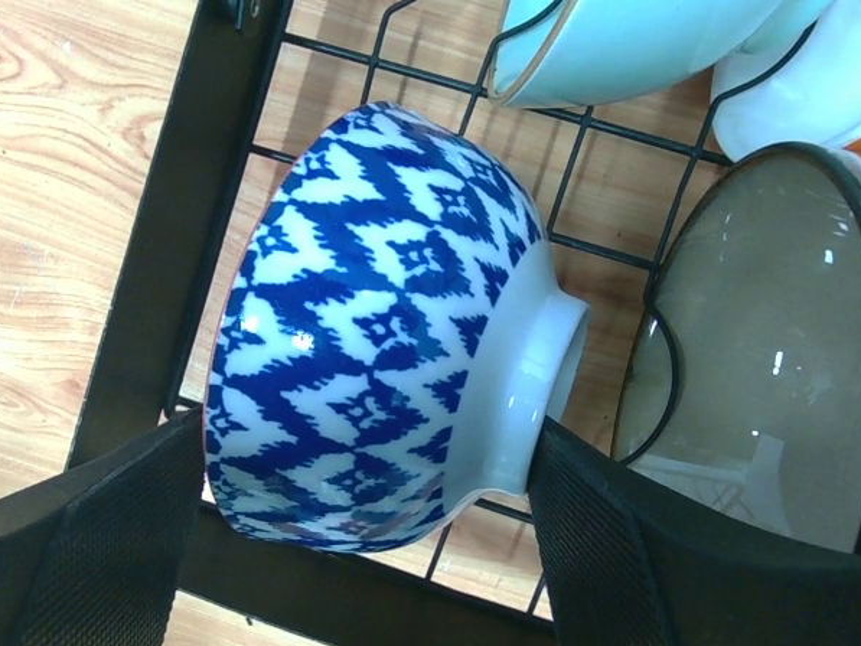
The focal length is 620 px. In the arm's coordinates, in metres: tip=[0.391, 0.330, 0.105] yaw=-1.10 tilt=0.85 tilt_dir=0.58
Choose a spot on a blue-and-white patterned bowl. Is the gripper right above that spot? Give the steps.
Blue-and-white patterned bowl: pixel (401, 338)
Where the gripper would land: (364, 423)
Gap right in the image: about 0.013 m
Gap up in the image: about 0.021 m
Image right, in the arm's axes = (cos(yaw), sin(yaw)) = (cos(-1.10), sin(-1.10)) = (0.454, -0.891)
Image up, in the arm's axes = (-sin(yaw), cos(yaw)) = (0.891, 0.454)
Move = gap right * image right + gap up * image up = 0.013 * (0.454, -0.891) + 0.021 * (0.891, 0.454) = (0.025, -0.002) m
Goal = tip + move = (0.391, 0.330) + (0.025, -0.002) = (0.416, 0.328) m
Distance to move = sqrt(0.025^2 + (-0.002)^2) = 0.025 m
Lined up (within 0.02 m)? 0.025 >= 0.02, so no
